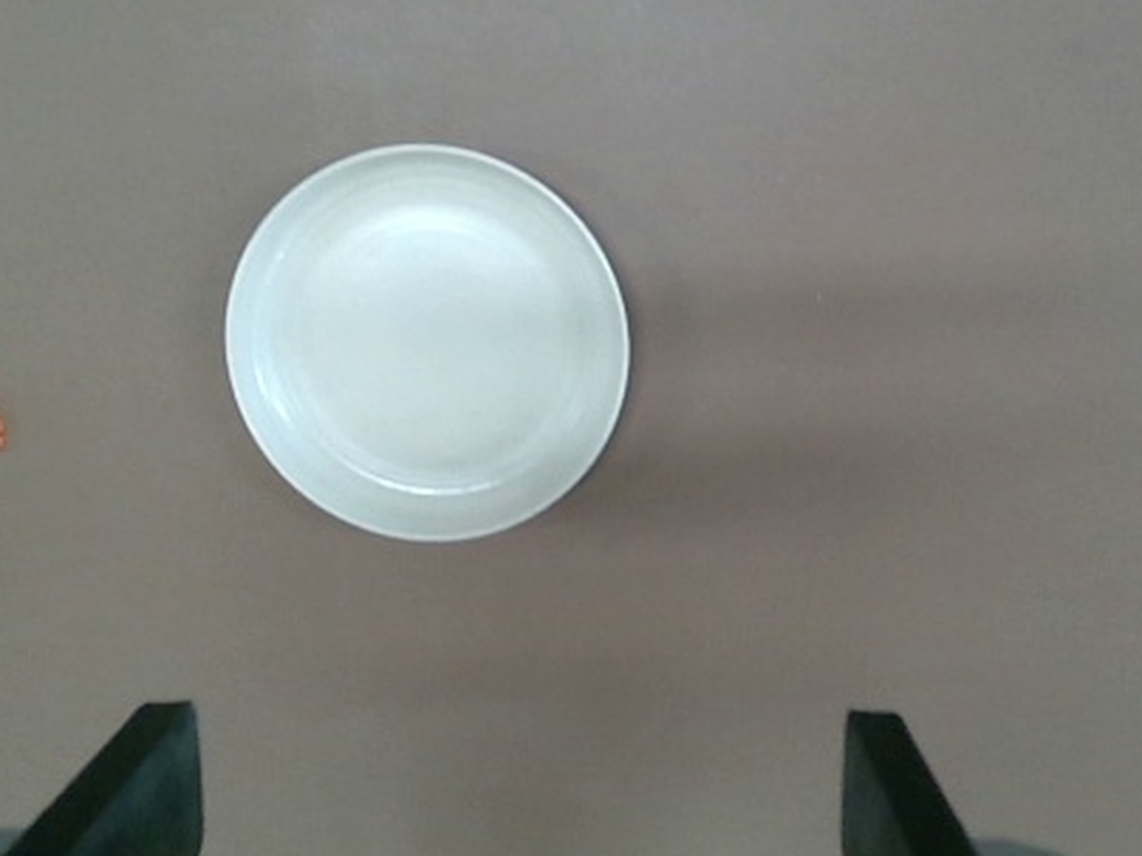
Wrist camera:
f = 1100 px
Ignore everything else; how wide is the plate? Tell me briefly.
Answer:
About 7.8 in, judging by the image.
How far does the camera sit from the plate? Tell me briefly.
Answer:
It's 21.7 in away.
